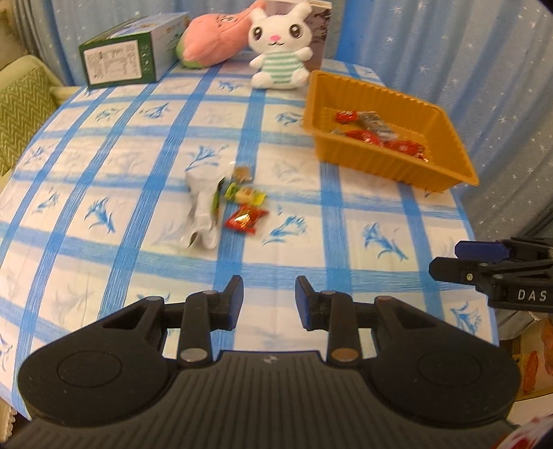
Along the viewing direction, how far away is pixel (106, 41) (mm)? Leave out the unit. 377
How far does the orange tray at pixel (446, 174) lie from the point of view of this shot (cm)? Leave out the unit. 28.7
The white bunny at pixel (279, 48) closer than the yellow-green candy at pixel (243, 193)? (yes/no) no
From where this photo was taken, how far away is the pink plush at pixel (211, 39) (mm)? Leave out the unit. 450
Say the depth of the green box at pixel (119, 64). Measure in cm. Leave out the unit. 42.7
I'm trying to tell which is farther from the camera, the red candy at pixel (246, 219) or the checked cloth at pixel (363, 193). checked cloth
